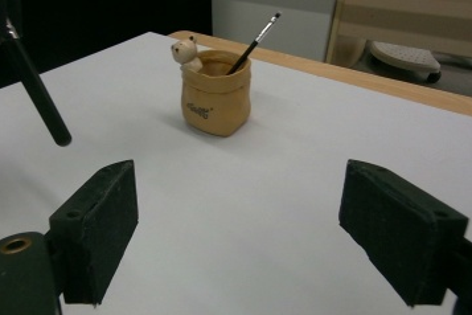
Could you estimate how far the tan cup is from the camera?
Answer:
304 millimetres
How far away from the viewer does the pen at column 258, row 40 sit?
Answer:
306 millimetres
I'd like to know the width of the tan cup.
Answer:
75 millimetres
